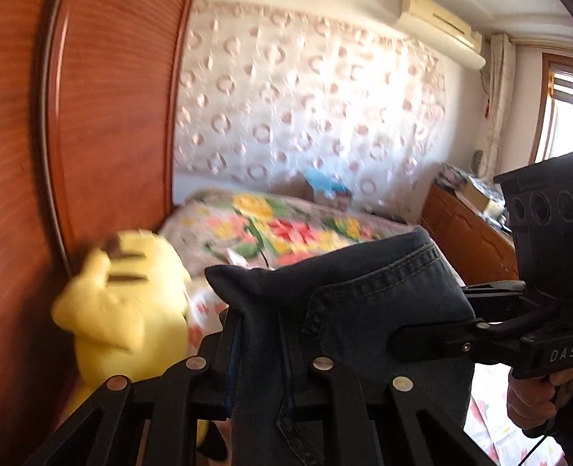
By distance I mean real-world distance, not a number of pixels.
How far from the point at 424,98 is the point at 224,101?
159.8 cm

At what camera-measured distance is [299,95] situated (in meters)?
1.745

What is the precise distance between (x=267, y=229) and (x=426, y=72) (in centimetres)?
188.7

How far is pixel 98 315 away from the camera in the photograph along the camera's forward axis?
302 mm

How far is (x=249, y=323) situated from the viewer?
0.348 ft

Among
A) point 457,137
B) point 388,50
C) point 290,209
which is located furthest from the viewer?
point 457,137

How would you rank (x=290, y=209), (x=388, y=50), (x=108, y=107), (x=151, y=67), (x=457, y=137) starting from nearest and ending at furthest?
(x=108, y=107) → (x=151, y=67) → (x=290, y=209) → (x=388, y=50) → (x=457, y=137)

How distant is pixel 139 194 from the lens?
0.799 metres

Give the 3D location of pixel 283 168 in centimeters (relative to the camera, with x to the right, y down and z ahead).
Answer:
(-2.1, -50.4, 200.2)

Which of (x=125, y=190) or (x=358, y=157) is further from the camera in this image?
(x=358, y=157)

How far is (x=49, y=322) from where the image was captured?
36.8 centimetres

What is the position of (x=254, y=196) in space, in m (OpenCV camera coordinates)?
(-0.168, -0.189, 1.346)

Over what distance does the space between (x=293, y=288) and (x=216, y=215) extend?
40.71 inches

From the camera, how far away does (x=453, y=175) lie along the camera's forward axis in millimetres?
1842

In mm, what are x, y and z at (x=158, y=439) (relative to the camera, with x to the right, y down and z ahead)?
(-28, 48, 41)

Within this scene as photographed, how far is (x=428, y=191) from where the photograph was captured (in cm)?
211.1

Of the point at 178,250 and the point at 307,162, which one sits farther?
the point at 307,162

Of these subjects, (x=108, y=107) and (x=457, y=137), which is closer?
(x=108, y=107)

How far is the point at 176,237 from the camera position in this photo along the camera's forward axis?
861 mm

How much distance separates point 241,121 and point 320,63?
75.3 centimetres

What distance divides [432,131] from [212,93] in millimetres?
1801

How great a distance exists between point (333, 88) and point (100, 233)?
1804mm

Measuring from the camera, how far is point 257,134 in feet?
6.124
